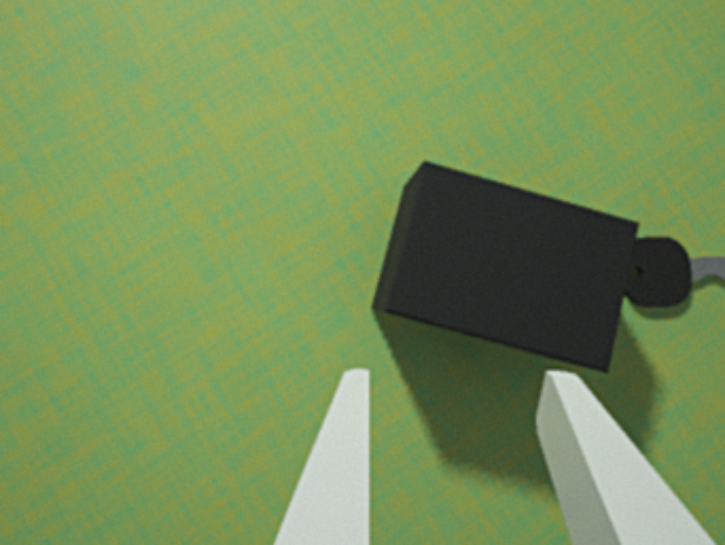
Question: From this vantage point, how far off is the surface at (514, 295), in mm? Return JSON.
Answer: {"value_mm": 150}

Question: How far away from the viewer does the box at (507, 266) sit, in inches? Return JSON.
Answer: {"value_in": 5.9}

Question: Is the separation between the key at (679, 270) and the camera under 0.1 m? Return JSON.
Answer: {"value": false}

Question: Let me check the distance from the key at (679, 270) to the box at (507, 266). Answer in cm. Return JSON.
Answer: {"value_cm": 7.8}

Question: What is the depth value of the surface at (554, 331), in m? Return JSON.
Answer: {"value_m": 0.151}

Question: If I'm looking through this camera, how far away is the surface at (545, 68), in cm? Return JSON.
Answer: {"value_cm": 19.2}

